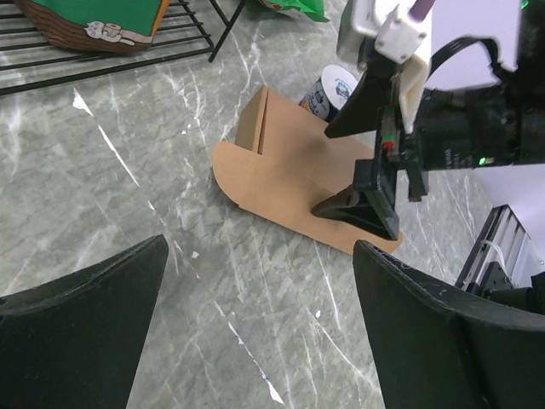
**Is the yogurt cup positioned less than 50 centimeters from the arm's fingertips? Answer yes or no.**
Yes.

